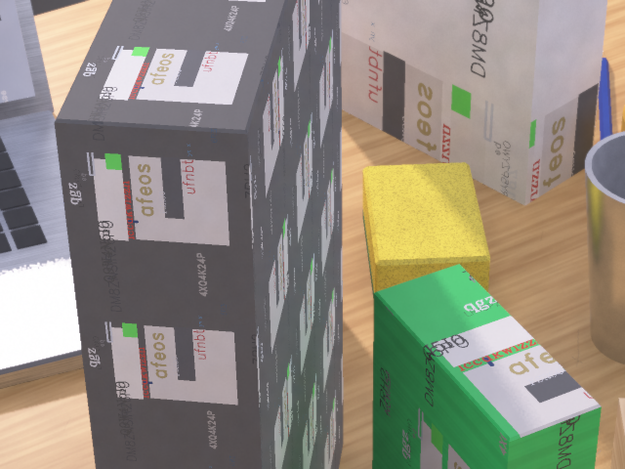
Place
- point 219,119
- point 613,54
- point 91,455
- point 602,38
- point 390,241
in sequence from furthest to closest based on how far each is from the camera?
point 613,54 → point 602,38 → point 390,241 → point 91,455 → point 219,119

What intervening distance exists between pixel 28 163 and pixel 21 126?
0.040m

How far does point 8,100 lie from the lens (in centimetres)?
100.4

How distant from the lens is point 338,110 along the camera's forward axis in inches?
26.64

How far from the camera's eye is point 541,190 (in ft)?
3.120

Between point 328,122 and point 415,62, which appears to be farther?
point 415,62

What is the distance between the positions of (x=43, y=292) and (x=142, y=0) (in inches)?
14.90

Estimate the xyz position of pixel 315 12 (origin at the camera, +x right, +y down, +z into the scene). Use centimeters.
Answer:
(0.1, -7.5, 58.4)

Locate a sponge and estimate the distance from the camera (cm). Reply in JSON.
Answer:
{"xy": [422, 223], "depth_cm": 87.8}

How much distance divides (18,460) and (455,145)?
12.52 inches

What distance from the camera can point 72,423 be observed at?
2.652 feet

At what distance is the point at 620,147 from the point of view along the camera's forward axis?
0.822 meters

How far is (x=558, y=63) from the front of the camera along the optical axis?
909mm

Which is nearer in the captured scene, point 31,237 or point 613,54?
point 31,237

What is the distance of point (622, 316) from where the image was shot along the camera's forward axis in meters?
0.817

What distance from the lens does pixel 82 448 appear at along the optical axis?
794mm

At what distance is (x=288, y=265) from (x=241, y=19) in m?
0.091

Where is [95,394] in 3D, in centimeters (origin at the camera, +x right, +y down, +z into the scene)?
(-6.5, 4.8, 51.7)
